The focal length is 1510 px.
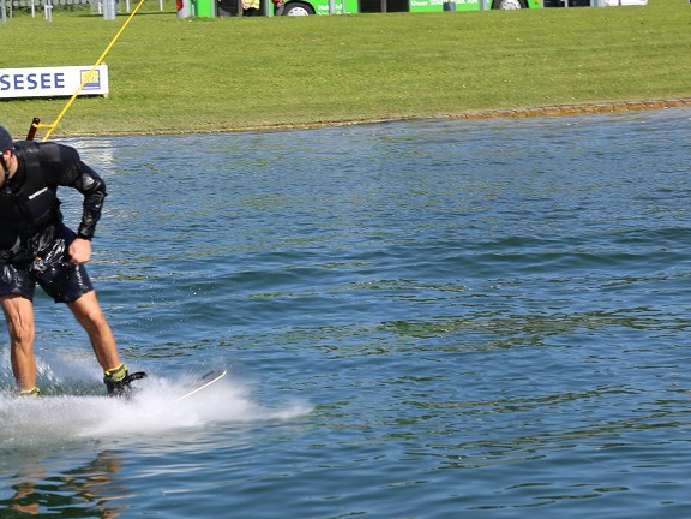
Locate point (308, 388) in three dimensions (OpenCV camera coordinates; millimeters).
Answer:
(-266, 937, 10957)

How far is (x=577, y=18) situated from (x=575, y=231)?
2954 centimetres

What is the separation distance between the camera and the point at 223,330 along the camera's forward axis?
42.9ft

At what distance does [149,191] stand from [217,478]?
46.7 feet

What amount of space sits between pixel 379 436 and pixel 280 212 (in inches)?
415

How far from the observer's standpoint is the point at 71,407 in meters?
10.3

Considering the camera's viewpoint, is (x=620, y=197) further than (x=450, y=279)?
Yes

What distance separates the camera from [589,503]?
8.21 metres

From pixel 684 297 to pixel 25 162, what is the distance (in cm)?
653

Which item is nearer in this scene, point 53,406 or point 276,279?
point 53,406

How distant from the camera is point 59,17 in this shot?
56.2 meters

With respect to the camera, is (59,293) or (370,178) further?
(370,178)

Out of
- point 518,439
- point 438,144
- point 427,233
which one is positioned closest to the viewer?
point 518,439

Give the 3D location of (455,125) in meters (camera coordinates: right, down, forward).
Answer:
(2.29, -2.80, 31.84)

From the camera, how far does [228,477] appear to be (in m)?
8.88

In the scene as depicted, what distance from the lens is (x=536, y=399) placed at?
10.5m

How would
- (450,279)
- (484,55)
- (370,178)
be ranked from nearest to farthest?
1. (450,279)
2. (370,178)
3. (484,55)

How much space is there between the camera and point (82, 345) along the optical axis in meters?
12.7

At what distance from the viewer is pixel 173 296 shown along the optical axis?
48.0 ft

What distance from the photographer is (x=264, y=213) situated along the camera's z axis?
1991 centimetres

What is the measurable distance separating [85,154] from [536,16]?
72.8ft

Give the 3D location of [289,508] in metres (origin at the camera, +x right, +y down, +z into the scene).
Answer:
(-0.31, 1.37, 8.27)

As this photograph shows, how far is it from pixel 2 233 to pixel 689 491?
4.76 metres
